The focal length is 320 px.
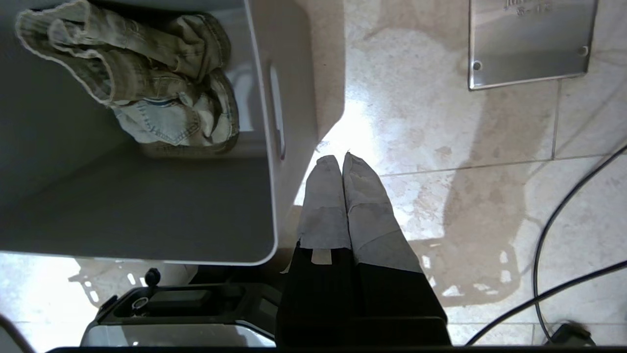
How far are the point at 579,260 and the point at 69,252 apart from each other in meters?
0.761

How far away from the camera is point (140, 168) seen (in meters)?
0.530

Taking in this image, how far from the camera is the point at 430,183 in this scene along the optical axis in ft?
1.793

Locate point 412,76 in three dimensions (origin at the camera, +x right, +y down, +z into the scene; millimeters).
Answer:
(147, -160, 487)

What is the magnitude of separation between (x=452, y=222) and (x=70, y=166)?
63.0 centimetres

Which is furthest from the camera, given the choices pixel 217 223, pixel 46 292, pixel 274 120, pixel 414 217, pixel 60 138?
pixel 46 292

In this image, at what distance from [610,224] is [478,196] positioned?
0.716 feet

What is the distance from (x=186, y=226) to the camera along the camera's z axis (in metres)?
0.354

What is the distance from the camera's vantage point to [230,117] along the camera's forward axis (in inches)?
20.81

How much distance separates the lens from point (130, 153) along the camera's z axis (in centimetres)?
55.8

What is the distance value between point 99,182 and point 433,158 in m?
0.529

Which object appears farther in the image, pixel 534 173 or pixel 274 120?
pixel 534 173

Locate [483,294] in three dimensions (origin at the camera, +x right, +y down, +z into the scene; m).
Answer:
(0.323, 0.224, 0.614)

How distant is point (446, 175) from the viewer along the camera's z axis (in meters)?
0.537

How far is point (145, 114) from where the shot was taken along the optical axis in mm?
515

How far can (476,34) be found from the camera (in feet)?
1.475

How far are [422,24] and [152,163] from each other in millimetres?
498

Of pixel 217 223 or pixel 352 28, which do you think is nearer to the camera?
pixel 217 223

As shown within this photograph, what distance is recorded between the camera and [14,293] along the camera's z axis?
84.4cm

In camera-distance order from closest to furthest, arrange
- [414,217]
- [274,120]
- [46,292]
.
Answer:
[274,120], [414,217], [46,292]

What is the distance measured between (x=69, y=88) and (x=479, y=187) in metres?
0.663

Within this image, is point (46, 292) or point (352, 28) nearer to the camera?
point (352, 28)

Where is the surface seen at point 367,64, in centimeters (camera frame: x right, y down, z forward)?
(7.8, -17.9, 49.2)
